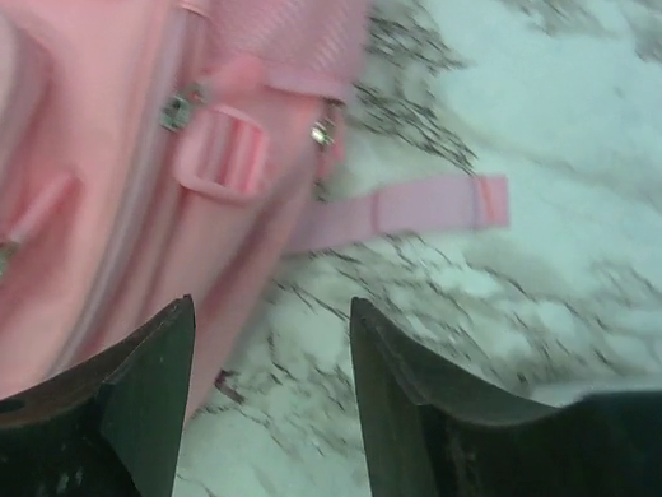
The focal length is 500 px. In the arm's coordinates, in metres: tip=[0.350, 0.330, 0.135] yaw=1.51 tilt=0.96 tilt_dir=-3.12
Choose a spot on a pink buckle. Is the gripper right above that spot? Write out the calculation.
Pink buckle: pixel (223, 152)
Going straight down, the gripper lands at: (308, 301)
Gap right in the image ≈ -0.020 m
Gap up in the image ≈ 0.056 m
Image right, in the arm's axes = (cos(yaw), sin(yaw)) = (cos(1.51), sin(1.51)) = (0.061, 0.998)
Image up, in the arm's axes = (-sin(yaw), cos(yaw)) = (-0.998, 0.061)
Move = gap right × image right + gap up × image up = -0.020 × (0.061, 0.998) + 0.056 × (-0.998, 0.061) = (-0.057, -0.017) m
New position = tip + move = (0.350, 0.330) + (-0.057, -0.017) = (0.293, 0.313) m
Distance to move = √((-0.057)² + (-0.017)²) = 0.059 m
Lined up (within 0.02 m)? 0.059 ≥ 0.02, so no
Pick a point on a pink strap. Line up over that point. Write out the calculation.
Pink strap: pixel (402, 205)
Going straight down, the gripper lands at: (308, 301)
Gap right in the image ≈ 0.050 m
Gap up in the image ≈ 0.049 m
Image right, in the arm's axes = (cos(yaw), sin(yaw)) = (cos(1.51), sin(1.51)) = (0.061, 0.998)
Image up, in the arm's axes = (-sin(yaw), cos(yaw)) = (-0.998, 0.061)
Move = gap right × image right + gap up × image up = 0.050 × (0.061, 0.998) + 0.049 × (-0.998, 0.061) = (-0.046, 0.053) m
New position = tip + move = (0.350, 0.330) + (-0.046, 0.053) = (0.304, 0.383) m
Distance to move = √((-0.046)² + 0.053²) = 0.070 m
Lined up before moving (within 0.02 m)? 0.070 ≥ 0.02, so no
